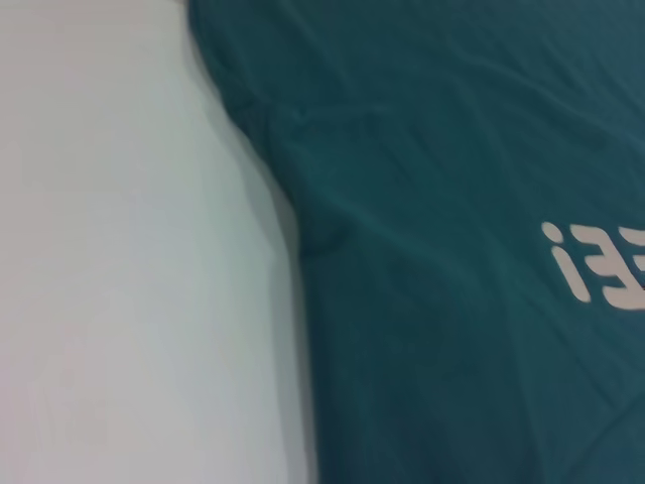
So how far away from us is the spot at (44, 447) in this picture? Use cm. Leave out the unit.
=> 17.2
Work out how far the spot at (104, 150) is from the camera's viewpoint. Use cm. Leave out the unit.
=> 24.4
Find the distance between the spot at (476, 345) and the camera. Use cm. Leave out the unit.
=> 25.4
